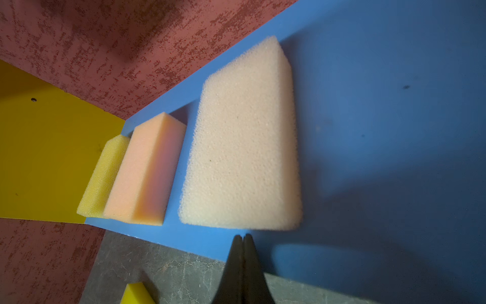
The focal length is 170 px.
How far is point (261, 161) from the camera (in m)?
0.09
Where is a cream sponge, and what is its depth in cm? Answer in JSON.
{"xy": [242, 183], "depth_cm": 8.7}
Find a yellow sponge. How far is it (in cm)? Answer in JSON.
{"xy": [90, 208], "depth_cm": 22.3}
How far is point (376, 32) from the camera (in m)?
0.10
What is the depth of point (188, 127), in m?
0.20
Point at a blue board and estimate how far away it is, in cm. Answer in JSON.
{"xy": [388, 61], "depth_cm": 8.9}
